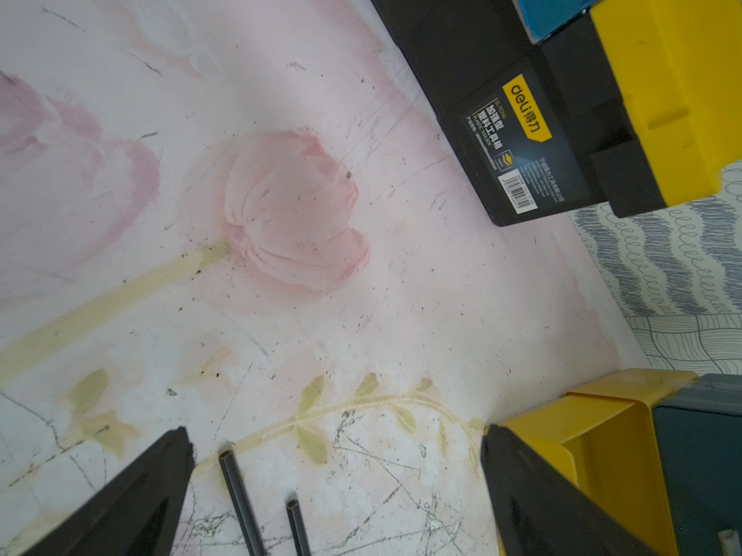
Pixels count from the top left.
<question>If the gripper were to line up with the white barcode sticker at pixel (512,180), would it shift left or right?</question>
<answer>right</answer>
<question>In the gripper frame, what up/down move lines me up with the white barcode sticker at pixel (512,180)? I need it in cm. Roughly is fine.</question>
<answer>Go 3 centimeters up.</answer>
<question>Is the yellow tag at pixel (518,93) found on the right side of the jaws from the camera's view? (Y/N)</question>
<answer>Y.</answer>
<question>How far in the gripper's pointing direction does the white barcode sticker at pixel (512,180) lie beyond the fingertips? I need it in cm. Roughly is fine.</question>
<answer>The white barcode sticker at pixel (512,180): 24 centimeters.</answer>
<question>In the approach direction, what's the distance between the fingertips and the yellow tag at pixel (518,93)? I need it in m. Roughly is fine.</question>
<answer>Something like 0.22 meters.</answer>
